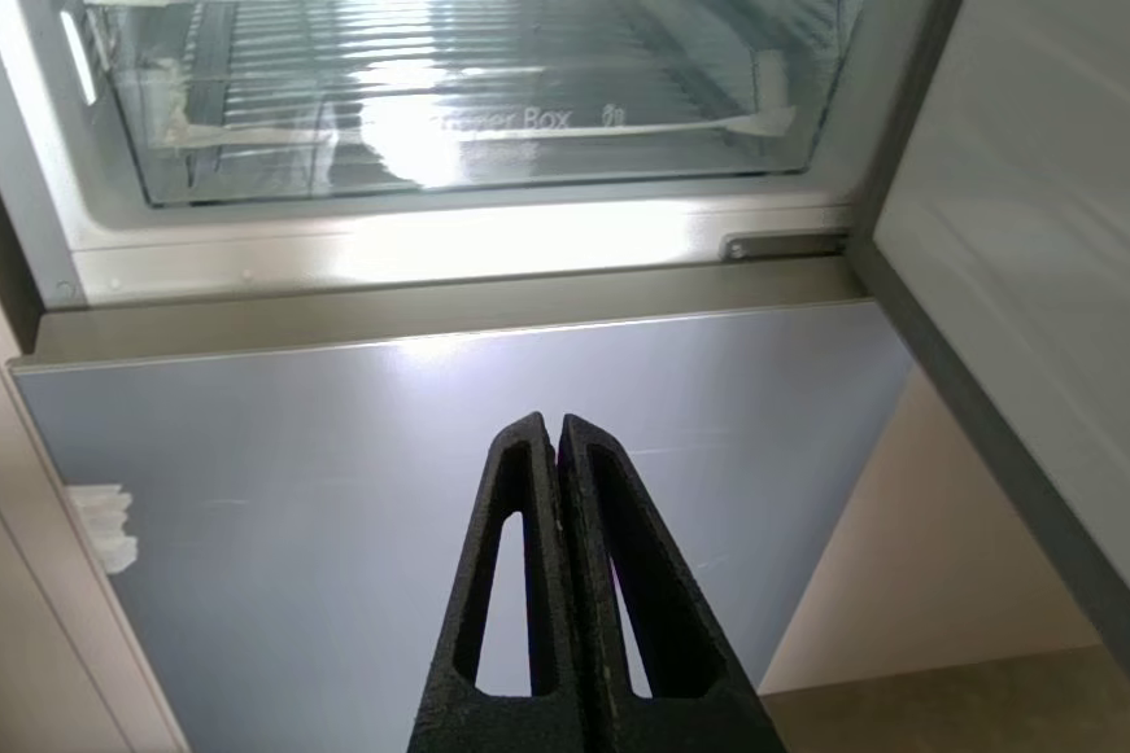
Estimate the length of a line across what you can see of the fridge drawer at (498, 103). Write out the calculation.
True size ≈ 44.1 cm
Edge pixels: (118, 103), (828, 103)
Size in the image = 828 − 118 = 710 px
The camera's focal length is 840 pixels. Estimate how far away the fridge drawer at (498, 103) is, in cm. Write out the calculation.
Distance = focal length × true size ÷ size in the image = 840 × 44.1 ÷ 710 = 52.2 cm
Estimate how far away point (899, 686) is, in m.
1.254
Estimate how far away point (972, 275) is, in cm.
46.4
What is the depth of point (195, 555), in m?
0.635
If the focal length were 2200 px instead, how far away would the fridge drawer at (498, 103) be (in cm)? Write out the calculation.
Distance = focal length × true size ÷ size in the image = 2200 × 44.1 ÷ 710 = 136.6 cm
